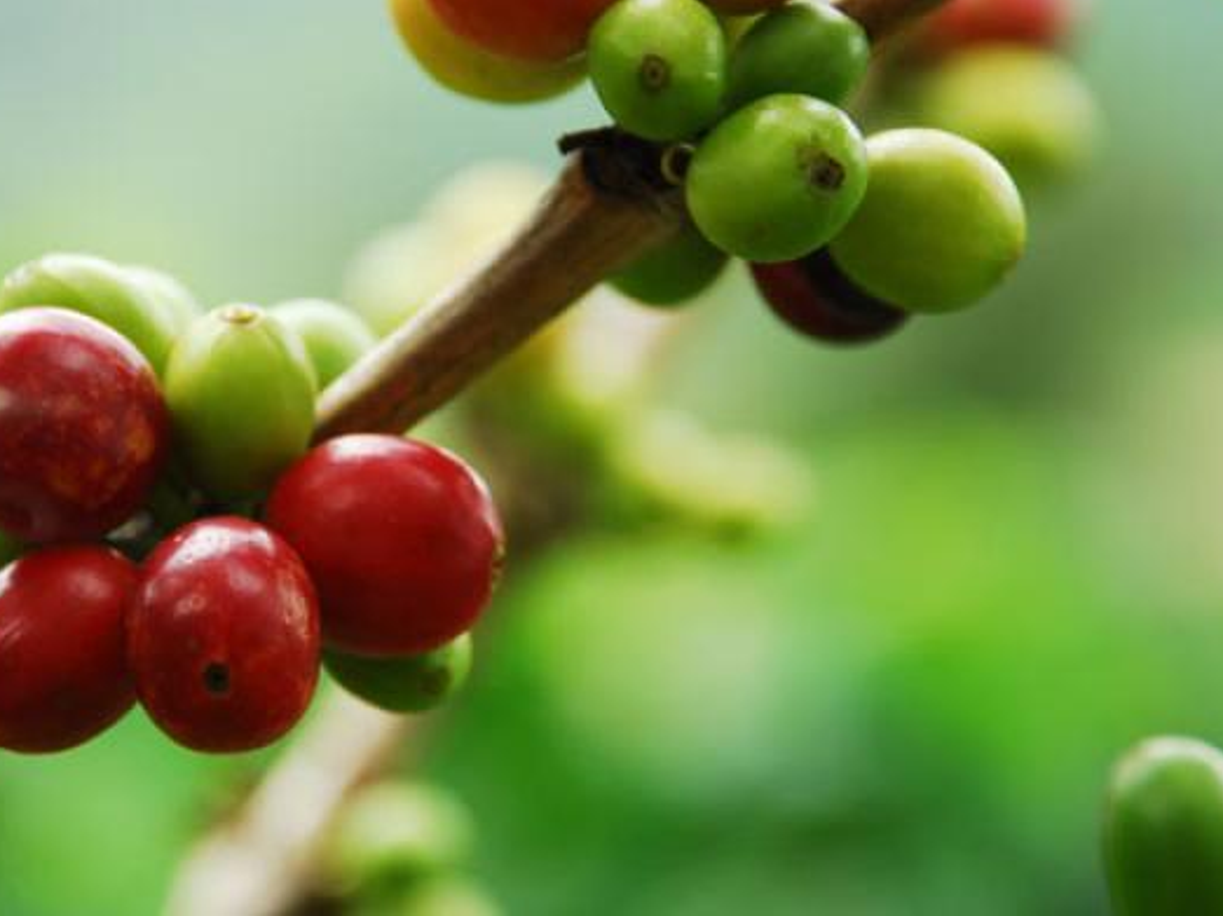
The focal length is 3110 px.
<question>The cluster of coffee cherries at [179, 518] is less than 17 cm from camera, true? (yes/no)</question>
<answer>no</answer>
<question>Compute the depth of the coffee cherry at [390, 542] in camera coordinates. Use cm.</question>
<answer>19.5 cm</answer>
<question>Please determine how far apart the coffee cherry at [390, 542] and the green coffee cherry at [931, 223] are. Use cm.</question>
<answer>4.0 cm</answer>
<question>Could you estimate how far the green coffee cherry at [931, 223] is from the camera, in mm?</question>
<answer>198 mm</answer>
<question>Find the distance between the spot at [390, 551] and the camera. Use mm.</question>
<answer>195 mm</answer>
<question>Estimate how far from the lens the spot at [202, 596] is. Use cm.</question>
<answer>18.9 cm</answer>
